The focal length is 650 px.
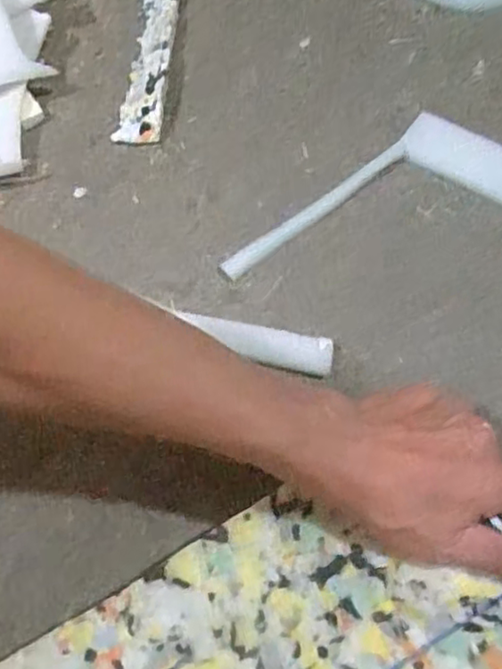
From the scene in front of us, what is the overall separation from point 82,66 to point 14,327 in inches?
17.17

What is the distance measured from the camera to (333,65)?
0.60 meters

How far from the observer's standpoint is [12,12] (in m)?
0.61

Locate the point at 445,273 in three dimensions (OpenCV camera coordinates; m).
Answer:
(0.151, -0.047, 0.503)

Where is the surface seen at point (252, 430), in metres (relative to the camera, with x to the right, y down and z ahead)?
(0.001, 0.044, 0.297)

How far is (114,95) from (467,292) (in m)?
0.35

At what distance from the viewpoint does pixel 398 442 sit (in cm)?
33.3

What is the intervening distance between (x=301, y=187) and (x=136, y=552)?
311 millimetres

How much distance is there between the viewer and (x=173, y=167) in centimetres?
55.3

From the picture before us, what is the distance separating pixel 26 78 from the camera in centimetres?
56.2

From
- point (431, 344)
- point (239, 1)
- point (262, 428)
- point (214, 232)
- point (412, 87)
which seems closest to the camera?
point (262, 428)

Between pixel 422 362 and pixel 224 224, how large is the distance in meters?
0.19

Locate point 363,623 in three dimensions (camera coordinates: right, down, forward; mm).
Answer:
(60, 155, 342)

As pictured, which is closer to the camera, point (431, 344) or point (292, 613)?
point (292, 613)

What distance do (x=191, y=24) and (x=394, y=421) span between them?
47.7 centimetres

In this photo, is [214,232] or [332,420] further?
[214,232]

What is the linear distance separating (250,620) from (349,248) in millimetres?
286

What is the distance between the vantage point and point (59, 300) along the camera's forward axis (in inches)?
10.50

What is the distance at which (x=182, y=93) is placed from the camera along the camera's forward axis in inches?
22.93

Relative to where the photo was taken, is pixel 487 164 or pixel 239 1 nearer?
pixel 487 164

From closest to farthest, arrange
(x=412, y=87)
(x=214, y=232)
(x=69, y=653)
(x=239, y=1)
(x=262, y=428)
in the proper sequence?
1. (x=262, y=428)
2. (x=69, y=653)
3. (x=214, y=232)
4. (x=412, y=87)
5. (x=239, y=1)

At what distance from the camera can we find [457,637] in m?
0.34

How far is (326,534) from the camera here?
0.36 meters
